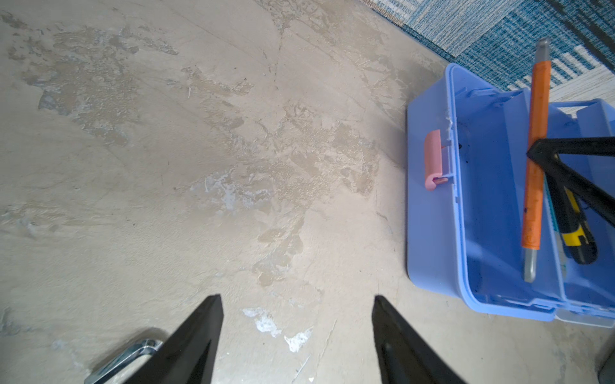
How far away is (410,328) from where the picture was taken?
7.2 cm

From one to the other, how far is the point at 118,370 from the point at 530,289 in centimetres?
39.9

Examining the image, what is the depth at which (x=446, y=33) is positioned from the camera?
0.403m

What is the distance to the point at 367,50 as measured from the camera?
1.102ft

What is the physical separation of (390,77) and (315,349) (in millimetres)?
360

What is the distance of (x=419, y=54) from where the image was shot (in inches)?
14.94

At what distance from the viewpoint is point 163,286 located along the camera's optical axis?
18.2 cm

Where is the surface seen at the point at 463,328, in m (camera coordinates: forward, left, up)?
(0.277, -0.217, -0.173)

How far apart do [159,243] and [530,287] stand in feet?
1.280

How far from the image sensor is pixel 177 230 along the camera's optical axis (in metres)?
0.195

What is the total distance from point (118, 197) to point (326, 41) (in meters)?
0.310

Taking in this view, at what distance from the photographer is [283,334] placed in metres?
0.205

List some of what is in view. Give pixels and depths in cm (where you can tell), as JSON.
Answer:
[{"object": "orange hex key", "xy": [535, 166], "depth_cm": 19.8}, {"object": "yellow-black knife", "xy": [572, 225]}]

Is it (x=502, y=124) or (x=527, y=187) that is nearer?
(x=527, y=187)

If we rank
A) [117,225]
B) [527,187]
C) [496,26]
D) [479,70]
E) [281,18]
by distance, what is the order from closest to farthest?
1. [117,225]
2. [527,187]
3. [281,18]
4. [496,26]
5. [479,70]

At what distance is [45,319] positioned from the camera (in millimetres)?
155

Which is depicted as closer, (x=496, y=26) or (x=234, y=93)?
(x=234, y=93)

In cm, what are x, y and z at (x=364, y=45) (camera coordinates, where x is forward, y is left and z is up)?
(33.6, -10.8, 20.4)
